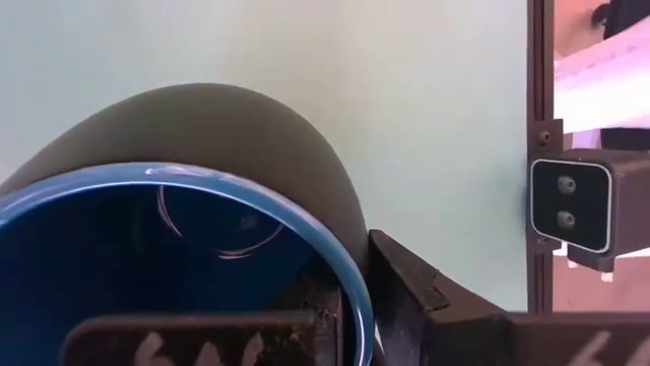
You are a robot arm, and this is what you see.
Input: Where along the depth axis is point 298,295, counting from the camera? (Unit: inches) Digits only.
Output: 2.5
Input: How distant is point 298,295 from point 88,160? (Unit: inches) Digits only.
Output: 1.8
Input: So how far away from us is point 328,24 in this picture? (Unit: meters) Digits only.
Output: 0.157
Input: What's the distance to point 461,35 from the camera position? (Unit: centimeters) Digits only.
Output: 16.7
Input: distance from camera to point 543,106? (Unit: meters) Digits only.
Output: 0.180
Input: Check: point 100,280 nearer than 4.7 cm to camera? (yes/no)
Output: No.
